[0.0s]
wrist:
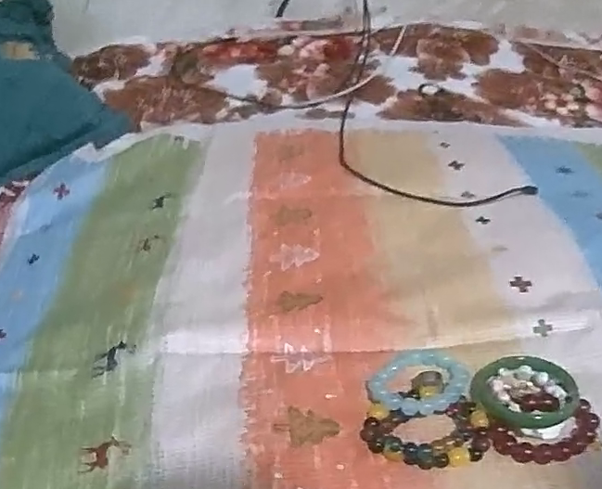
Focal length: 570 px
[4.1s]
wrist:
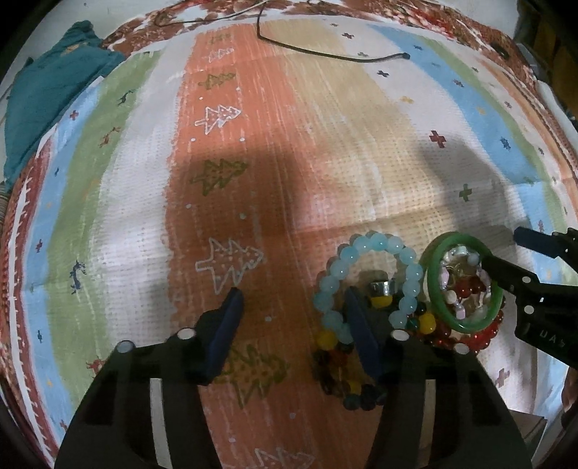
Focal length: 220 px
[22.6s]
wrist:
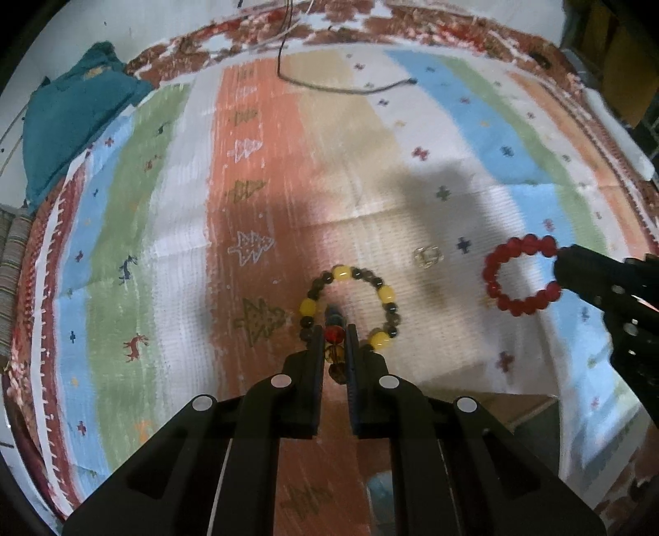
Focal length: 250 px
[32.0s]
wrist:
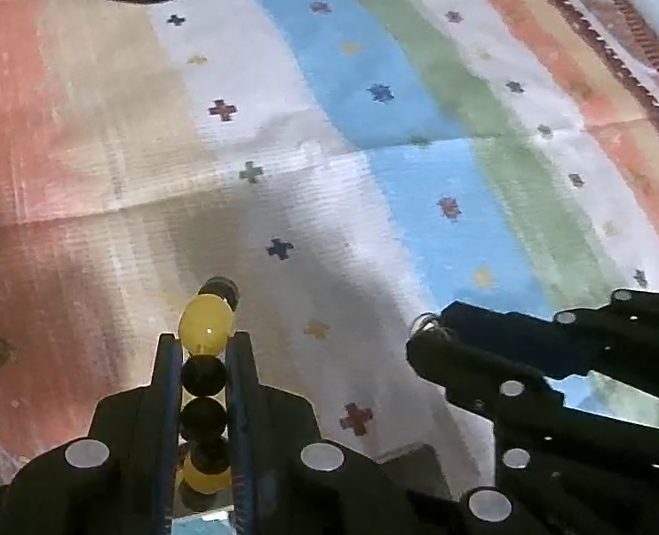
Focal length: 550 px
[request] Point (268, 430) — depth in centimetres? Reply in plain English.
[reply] 9.1 cm or so.
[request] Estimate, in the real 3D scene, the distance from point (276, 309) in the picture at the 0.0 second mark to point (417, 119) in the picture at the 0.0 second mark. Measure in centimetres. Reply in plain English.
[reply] Best guess: 45.9 cm.
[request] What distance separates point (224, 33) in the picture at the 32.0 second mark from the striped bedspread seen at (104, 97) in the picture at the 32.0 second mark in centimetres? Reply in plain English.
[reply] My estimate is 12.9 cm.
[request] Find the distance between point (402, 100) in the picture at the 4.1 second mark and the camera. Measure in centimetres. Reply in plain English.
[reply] That's 17.7 cm.
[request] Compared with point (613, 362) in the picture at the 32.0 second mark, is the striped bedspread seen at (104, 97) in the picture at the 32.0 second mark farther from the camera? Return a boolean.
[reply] true
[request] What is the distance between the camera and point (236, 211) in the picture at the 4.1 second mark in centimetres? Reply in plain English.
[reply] Roughly 13.8 cm.
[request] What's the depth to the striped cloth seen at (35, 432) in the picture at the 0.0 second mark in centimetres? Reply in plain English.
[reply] Roughly 36.1 cm from the viewpoint.
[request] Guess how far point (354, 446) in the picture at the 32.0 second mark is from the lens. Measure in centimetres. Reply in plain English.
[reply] It's about 29.4 cm away.
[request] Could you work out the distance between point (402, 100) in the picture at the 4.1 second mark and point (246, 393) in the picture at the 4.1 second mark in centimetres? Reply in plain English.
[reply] Estimated: 28.0 cm.
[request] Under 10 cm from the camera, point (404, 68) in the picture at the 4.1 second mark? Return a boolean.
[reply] false
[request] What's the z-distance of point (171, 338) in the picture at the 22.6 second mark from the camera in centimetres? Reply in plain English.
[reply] Maybe 18.1 cm.
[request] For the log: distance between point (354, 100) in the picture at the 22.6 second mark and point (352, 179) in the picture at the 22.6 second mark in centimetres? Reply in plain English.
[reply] About 15.3 cm.
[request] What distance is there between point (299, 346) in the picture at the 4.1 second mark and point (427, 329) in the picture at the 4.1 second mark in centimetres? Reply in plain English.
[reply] About 8.4 cm apart.
